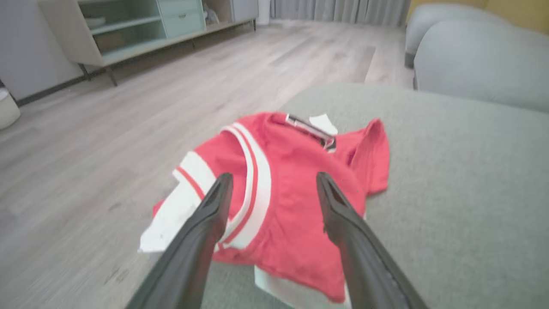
> Nearer to camera: the spot at x=473, y=27, or the spot at x=508, y=196?
A: the spot at x=508, y=196 B: the spot at x=473, y=27
A
> Nearer to camera: the spot at x=332, y=188, or the spot at x=74, y=277?
A: the spot at x=332, y=188 B: the spot at x=74, y=277
A
> Nearer to camera: the spot at x=481, y=29, or the spot at x=506, y=252?
A: the spot at x=506, y=252 B: the spot at x=481, y=29
A
> Is the spot at x=199, y=157 more than 30 centimetres from where the picture was taken?
A: No B: Yes
A
